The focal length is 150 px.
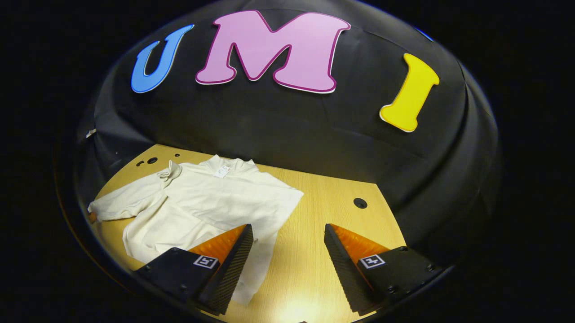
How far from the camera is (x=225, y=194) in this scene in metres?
0.38

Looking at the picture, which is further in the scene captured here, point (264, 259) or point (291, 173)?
point (291, 173)

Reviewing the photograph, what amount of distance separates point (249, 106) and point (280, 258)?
43.2 cm

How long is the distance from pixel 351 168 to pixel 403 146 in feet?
0.73

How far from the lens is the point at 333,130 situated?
1.283ft

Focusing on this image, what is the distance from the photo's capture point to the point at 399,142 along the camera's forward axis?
1.246ft

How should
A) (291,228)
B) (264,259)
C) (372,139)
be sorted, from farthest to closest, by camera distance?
1. (372,139)
2. (291,228)
3. (264,259)

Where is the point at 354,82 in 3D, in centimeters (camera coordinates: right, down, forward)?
(16.4, -23.4, 27.7)

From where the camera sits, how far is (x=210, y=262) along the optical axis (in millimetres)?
62

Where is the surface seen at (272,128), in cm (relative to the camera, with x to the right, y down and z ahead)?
(-4.6, -12.1, 40.8)

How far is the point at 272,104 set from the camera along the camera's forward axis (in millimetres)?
342

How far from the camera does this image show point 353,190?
50.8cm

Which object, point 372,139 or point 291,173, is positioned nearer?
point 372,139

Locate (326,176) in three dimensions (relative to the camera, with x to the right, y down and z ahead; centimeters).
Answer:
(15.2, 5.1, 56.2)

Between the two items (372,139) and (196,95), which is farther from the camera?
(372,139)

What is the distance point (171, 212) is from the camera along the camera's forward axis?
0.26m

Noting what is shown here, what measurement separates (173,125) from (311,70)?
1.714 feet

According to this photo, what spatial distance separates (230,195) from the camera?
378mm

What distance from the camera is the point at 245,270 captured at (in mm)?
210

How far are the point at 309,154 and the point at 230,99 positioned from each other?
31.6cm

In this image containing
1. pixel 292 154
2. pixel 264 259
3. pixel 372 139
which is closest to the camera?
pixel 264 259

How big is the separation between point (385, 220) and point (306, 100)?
500mm

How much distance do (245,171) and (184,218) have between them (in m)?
0.28
